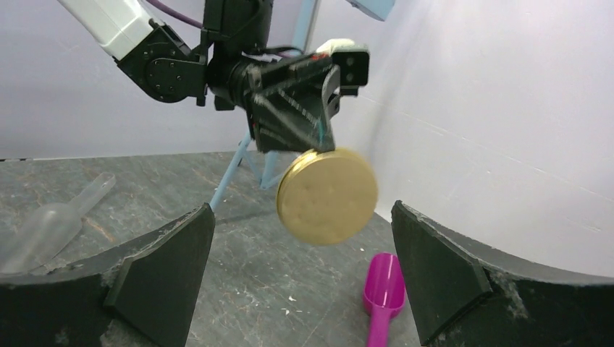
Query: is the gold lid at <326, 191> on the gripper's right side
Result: yep
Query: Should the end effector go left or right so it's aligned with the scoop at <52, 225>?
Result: left
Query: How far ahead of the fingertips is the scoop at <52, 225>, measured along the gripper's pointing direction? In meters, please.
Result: 0.131 meters
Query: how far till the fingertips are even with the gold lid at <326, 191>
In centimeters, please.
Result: 6.2 centimeters
